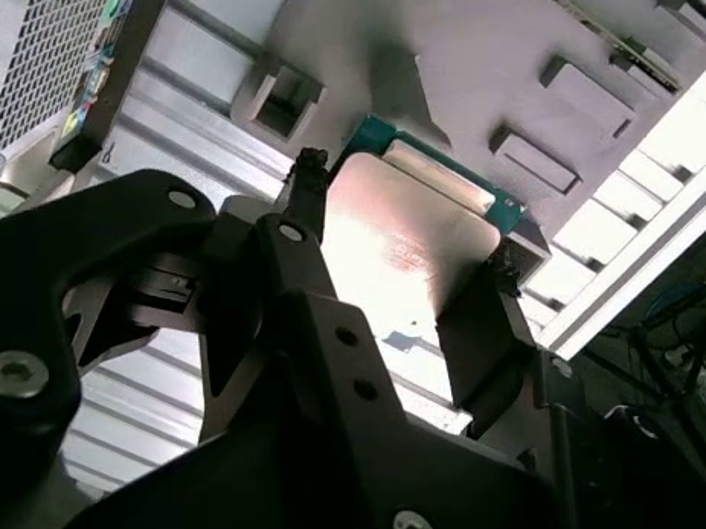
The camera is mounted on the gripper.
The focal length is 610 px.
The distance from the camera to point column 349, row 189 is 5.4 in.
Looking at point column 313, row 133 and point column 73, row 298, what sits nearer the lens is point column 73, row 298.
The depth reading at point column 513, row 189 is 15.1 in.
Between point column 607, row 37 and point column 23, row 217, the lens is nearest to point column 23, row 217.
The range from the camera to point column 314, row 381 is 3.1 in.
